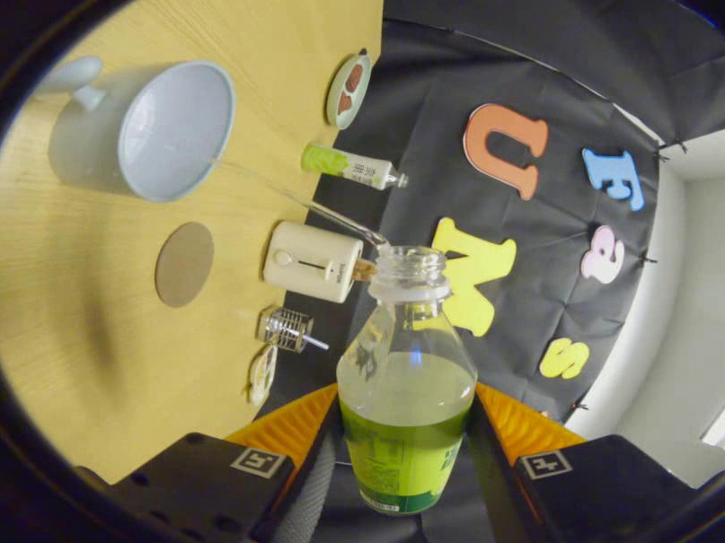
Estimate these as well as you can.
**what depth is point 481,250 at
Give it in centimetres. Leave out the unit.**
80.8

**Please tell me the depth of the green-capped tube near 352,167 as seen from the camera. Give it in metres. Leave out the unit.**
0.516

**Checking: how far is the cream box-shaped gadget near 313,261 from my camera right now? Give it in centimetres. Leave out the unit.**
48.6

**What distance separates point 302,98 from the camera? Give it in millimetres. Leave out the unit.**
394

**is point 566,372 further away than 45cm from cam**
Yes.

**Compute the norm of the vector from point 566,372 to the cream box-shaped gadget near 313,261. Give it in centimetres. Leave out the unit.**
111.2

